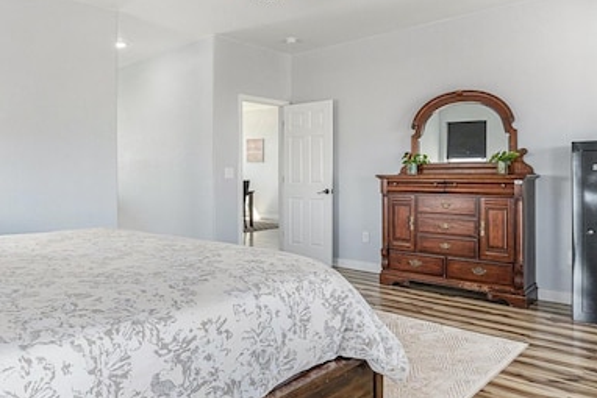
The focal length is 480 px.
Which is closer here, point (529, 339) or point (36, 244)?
point (36, 244)

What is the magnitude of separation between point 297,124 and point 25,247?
4.04m

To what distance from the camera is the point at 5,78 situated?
3591mm

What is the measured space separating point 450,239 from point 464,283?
39 cm

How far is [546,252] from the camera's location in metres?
4.32

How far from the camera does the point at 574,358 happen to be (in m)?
3.01

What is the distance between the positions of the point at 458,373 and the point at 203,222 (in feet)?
10.7

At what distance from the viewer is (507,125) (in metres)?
4.43

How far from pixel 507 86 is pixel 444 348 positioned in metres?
2.58

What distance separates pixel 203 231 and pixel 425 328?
2.69 m

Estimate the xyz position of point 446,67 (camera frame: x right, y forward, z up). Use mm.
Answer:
(1456, 4780, 1310)

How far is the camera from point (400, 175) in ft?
15.4

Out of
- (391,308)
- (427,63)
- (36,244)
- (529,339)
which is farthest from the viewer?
(427,63)

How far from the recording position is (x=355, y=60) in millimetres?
5446

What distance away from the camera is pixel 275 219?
990 cm

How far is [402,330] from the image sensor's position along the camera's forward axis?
3454mm

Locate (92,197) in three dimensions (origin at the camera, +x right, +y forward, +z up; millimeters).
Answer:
(-1814, 4165, 19)

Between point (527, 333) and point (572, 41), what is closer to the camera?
point (527, 333)

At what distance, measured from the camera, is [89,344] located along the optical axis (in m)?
1.07

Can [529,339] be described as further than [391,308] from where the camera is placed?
No

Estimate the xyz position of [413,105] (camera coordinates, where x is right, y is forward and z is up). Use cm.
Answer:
(119, 503, 99)

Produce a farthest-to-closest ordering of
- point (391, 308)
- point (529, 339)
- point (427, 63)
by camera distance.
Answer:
point (427, 63) > point (391, 308) > point (529, 339)

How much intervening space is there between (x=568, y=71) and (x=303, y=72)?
2903 mm
